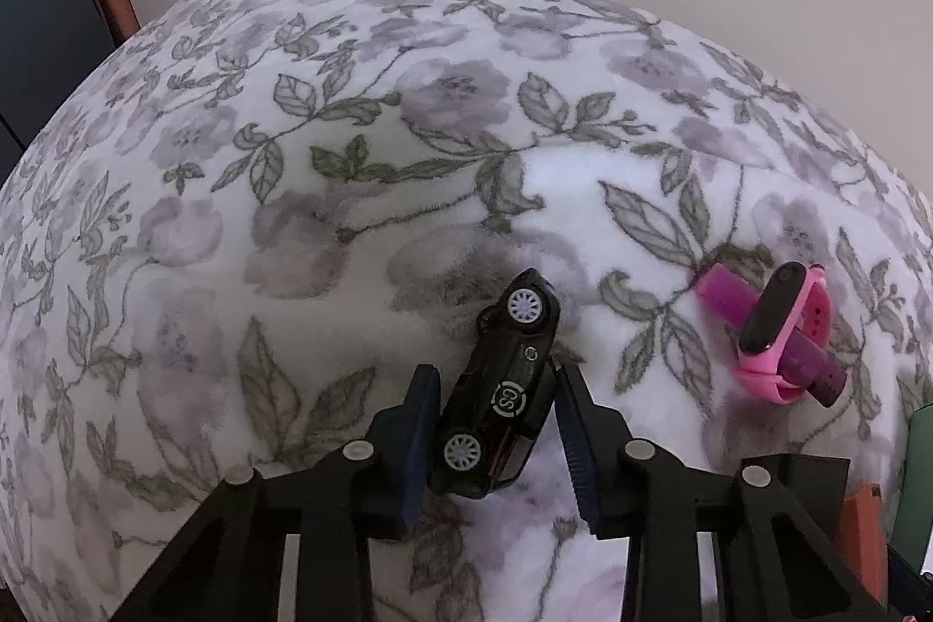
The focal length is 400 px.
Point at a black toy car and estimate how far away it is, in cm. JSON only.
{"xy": [500, 403], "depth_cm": 10.6}
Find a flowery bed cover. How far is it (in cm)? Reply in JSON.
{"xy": [284, 201], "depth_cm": 16.7}
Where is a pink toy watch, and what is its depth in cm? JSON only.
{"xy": [785, 359], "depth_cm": 12.5}
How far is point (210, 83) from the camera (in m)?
0.215
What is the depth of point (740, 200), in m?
0.177
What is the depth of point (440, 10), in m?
0.251
